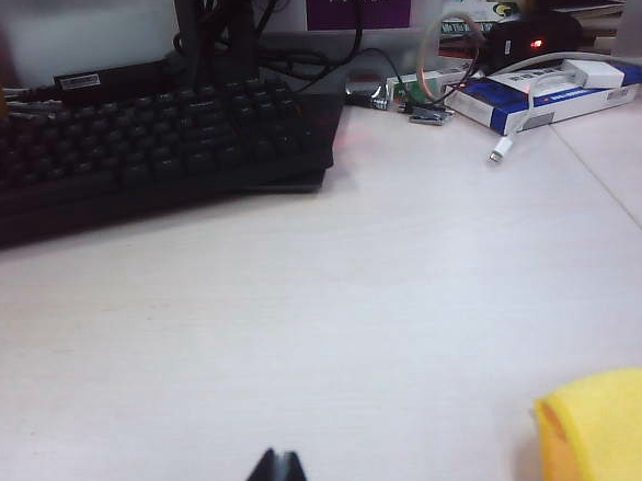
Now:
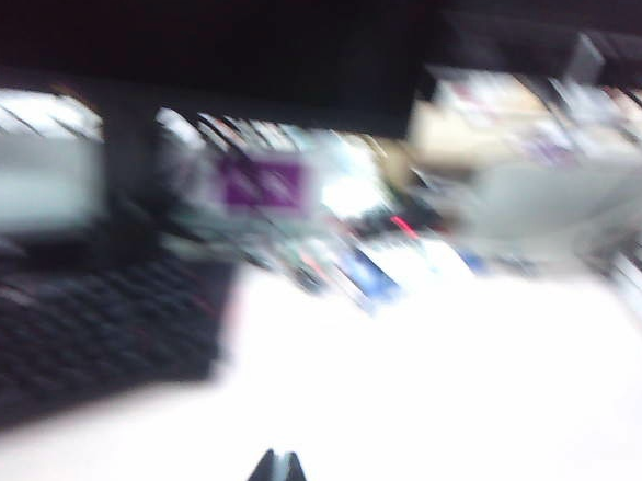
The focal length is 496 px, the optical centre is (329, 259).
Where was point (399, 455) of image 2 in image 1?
[571, 249]
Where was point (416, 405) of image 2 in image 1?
[588, 207]
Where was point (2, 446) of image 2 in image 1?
[93, 241]
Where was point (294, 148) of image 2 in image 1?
out of view
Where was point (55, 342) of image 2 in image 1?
[147, 140]
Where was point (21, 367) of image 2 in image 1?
[111, 159]
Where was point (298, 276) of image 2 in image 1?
[415, 110]
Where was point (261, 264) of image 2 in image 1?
[373, 106]
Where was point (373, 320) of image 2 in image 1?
[514, 141]
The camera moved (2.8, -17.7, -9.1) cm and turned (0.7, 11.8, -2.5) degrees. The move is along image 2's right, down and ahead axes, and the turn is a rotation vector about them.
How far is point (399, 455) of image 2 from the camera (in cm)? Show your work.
Match in image 1: (571, 249)
Lens distortion: small
With the camera's turn undone = (571, 249) rotated by (-0.7, -11.8, 2.5) degrees = (455, 263)
Disparity in y = 263 - 455 = -192 px
Pixels from centre = 263 - 259 = 4 px
Depth = (focal length × move down - pixels from centre × move ahead) / disparity = (496 × (-17.7) - 4 × (-9.1)) / (-192) = (-8779.2 - (-36.4)) / (-192) = -8742.8 / (-192) = 45.5 cm
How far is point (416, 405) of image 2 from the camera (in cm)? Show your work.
Match in image 1: (588, 207)
Lens distortion: small
With the camera's turn undone = (588, 207) rotated by (-0.7, -11.8, 2.5) degrees = (471, 225)
Disparity in y = 225 - 405 = -180 px
Pixels from centre = 225 - 259 = -34 px
Depth = (focal length × move down - pixels from centre × move ahead) / disparity = (496 × (-17.7) - (-34) × (-9.1)) / (-180) = (-8779.2 - 309.4) / (-180) = -9088.6 / (-180) = 50.5 cm
